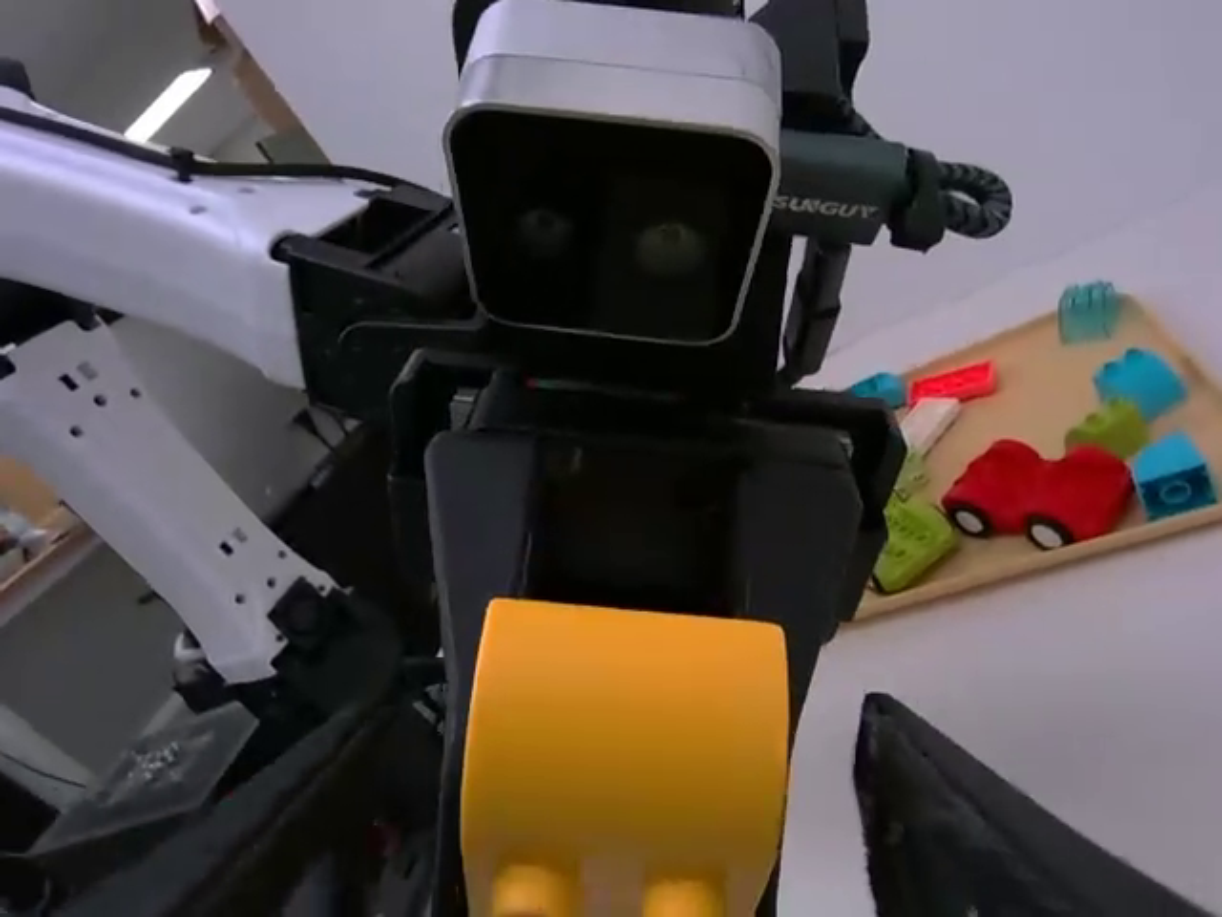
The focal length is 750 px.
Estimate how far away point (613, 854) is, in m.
0.078
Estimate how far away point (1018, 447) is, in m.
0.457
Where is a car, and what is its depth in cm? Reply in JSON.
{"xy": [1072, 497], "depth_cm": 40.6}
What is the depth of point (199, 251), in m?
0.234
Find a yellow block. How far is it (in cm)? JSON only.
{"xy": [625, 765], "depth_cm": 7.6}
